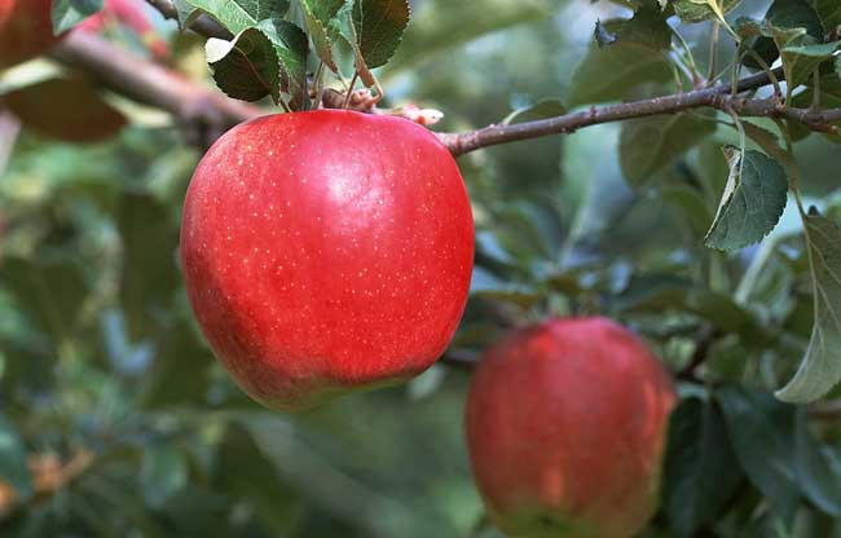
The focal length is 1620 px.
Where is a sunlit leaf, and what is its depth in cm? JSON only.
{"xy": [748, 201], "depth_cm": 48.6}
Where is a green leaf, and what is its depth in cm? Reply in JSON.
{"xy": [698, 466], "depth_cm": 64.3}
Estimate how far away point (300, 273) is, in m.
0.481
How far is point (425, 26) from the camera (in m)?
0.786
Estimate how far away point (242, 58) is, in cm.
48.5
